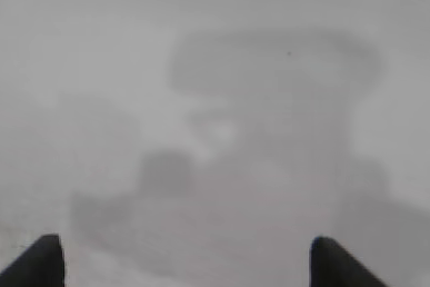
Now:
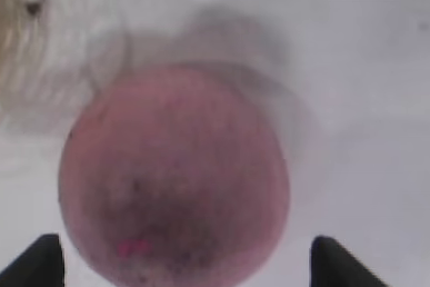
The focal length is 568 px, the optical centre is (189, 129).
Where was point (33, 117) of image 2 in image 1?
out of view
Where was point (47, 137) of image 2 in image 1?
out of view
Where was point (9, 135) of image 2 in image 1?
out of view
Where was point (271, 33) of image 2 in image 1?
out of view
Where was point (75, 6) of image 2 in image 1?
out of view
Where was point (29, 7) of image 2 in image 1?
out of view
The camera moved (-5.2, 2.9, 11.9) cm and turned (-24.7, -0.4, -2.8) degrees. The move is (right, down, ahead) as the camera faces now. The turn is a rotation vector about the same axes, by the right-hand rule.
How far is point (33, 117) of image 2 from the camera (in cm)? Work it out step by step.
Match in image 1: out of view, so can't triangulate
Depth ≈ 20.2 cm
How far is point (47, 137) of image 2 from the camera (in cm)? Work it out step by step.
Match in image 1: out of view, so can't triangulate
Depth ≈ 20.4 cm
